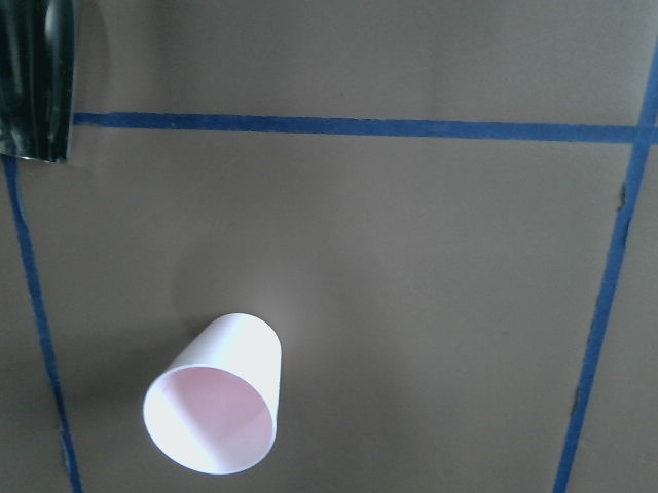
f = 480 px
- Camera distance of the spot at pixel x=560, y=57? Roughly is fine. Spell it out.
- twenty-seven centimetres
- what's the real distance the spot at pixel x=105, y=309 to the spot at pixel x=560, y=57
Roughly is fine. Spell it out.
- thirty-four centimetres
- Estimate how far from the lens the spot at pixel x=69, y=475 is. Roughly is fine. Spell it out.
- forty centimetres
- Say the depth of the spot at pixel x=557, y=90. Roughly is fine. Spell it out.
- twenty-eight centimetres
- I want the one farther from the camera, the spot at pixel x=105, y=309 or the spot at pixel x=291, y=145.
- the spot at pixel x=105, y=309
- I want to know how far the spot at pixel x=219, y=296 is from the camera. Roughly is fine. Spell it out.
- thirty-four centimetres
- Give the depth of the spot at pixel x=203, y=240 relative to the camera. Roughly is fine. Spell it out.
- thirty-two centimetres
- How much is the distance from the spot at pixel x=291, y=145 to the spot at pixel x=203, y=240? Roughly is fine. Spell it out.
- nine centimetres
